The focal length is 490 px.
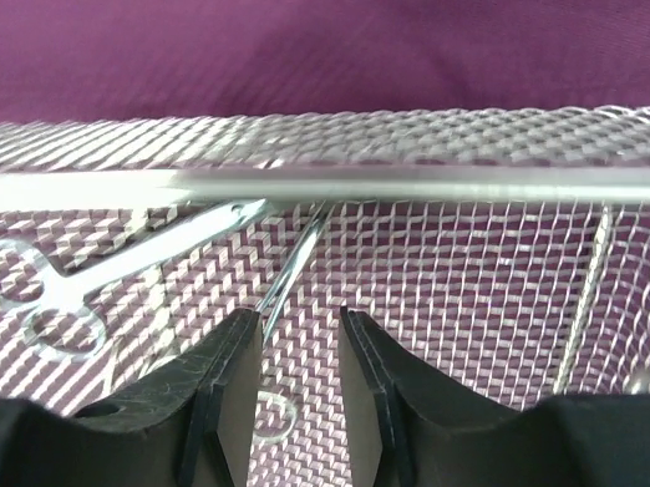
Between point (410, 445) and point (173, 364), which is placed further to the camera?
point (173, 364)

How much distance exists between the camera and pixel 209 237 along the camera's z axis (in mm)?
162

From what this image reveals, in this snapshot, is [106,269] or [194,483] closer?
[194,483]

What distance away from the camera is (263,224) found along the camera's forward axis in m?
0.16

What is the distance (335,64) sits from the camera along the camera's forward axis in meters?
0.14

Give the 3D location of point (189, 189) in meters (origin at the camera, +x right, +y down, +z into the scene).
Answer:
(-0.026, -0.010, 0.092)

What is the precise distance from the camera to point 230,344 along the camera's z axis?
107 millimetres

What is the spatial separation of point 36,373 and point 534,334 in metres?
0.20

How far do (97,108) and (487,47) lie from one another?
11.5cm

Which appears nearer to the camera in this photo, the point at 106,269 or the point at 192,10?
the point at 192,10

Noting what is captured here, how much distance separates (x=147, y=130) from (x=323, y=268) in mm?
74

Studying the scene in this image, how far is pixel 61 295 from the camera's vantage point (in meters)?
0.18

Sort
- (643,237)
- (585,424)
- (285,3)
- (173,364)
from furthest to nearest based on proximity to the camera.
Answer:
(643,237) > (285,3) > (173,364) > (585,424)

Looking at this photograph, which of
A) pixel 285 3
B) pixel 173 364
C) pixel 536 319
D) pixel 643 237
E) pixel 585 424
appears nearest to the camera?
pixel 585 424

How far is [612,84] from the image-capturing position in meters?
0.14

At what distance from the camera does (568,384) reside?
0.632ft

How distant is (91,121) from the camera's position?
14.9 cm

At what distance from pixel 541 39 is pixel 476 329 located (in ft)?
0.32

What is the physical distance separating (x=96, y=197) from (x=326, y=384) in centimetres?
13.3

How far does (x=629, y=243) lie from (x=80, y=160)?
159 millimetres

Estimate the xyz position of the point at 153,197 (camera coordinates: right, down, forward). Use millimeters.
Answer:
(-32, -9, 91)

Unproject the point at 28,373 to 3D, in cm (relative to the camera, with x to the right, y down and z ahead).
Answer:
(-12.5, 5.5, 19.8)

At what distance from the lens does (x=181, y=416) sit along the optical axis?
0.07 m
